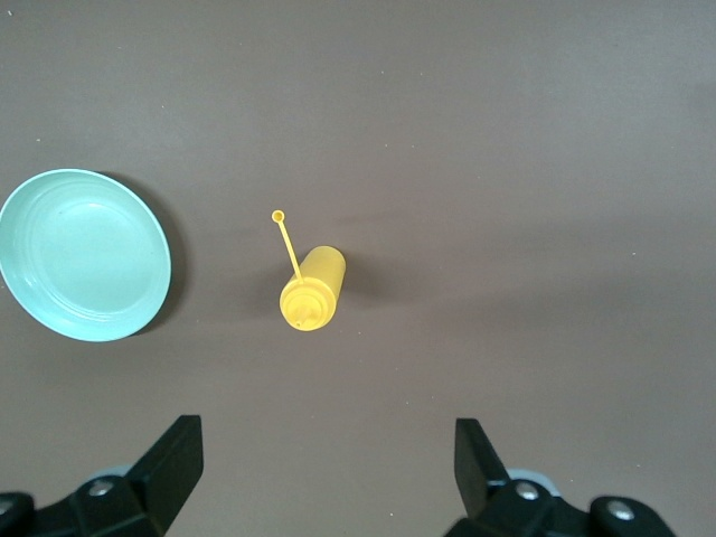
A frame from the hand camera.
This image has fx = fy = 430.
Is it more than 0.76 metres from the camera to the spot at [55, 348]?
no
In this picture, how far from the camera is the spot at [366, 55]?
0.446 metres
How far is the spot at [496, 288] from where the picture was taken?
0.500 metres
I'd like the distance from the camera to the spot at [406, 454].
0.560 metres
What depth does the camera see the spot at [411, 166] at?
0.470 metres
